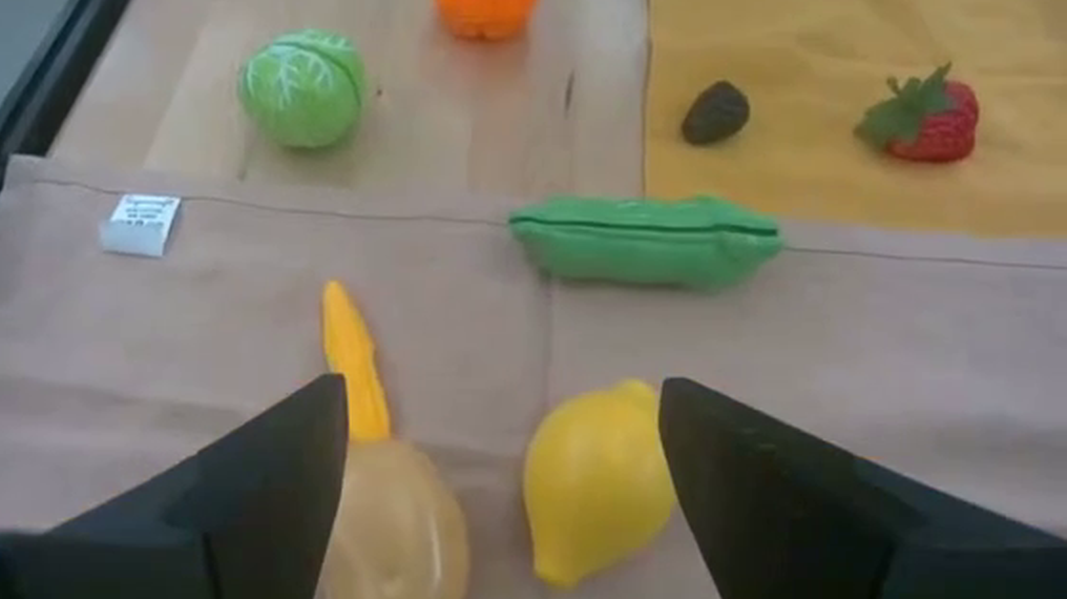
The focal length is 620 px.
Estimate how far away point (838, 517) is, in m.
0.064
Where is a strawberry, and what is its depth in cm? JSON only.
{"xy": [932, 121], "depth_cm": 24.9}
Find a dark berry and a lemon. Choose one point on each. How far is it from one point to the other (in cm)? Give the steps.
Dark berry: pixel (718, 109), depth ≈ 26.2 cm
Lemon: pixel (600, 483), depth ≈ 16.5 cm
Gap across the image ≈ 15.0 cm
Depth gap = 26.2 - 16.5 = 9.7 cm
Total distance = sqrt(gap across the image^2 + depth gap^2) = sqrt(15.0^2 + 9.7^2) = 17.9 cm
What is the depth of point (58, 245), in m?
0.248
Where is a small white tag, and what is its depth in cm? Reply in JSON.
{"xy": [142, 226], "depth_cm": 25.1}
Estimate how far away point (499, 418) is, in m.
0.212
